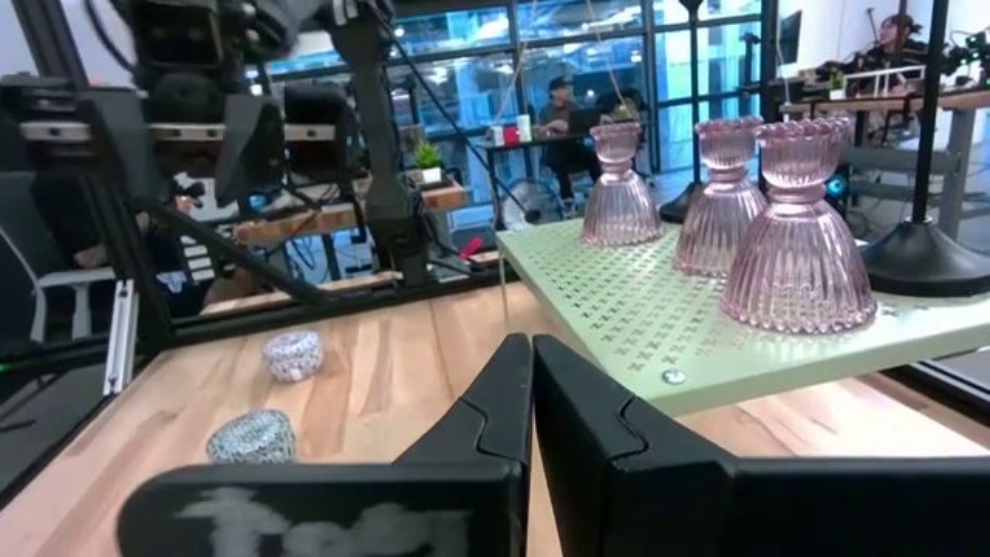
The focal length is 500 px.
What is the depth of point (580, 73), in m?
4.502
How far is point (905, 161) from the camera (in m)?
2.726
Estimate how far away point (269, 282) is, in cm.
69.6
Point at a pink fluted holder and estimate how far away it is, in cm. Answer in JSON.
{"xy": [798, 280], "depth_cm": 23.0}
